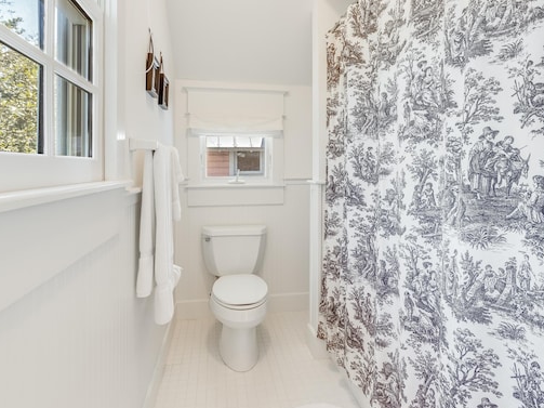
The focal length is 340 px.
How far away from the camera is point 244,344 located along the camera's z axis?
6.53 ft

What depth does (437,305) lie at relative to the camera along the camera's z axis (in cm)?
102

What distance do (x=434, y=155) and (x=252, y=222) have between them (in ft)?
5.90

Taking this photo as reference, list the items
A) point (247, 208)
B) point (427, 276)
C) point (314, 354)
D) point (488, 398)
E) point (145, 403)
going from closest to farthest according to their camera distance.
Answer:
point (488, 398), point (427, 276), point (145, 403), point (314, 354), point (247, 208)

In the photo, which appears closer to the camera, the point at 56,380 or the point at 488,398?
the point at 56,380

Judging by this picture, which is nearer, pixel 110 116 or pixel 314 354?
pixel 110 116

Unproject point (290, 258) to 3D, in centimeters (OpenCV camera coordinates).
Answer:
(15, 44, 276)

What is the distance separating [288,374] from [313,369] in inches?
6.0

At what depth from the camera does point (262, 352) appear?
217 centimetres

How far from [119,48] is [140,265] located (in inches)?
30.2

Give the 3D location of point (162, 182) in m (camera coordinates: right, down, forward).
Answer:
(-0.42, -0.08, 1.31)

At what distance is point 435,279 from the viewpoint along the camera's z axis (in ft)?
3.38

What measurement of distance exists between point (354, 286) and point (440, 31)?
1.14 m

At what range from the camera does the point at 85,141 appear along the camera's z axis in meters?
1.01

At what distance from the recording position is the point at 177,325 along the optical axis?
2554 mm

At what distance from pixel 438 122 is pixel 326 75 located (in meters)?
1.12

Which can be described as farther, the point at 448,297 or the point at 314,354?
the point at 314,354

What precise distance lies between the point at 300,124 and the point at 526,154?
6.77ft

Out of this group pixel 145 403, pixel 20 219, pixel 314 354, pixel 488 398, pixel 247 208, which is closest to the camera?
pixel 20 219

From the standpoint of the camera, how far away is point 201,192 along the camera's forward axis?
2601 millimetres

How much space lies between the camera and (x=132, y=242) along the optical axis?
1292mm

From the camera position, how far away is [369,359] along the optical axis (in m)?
1.50

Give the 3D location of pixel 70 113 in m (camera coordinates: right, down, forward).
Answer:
(-0.54, -0.24, 0.91)
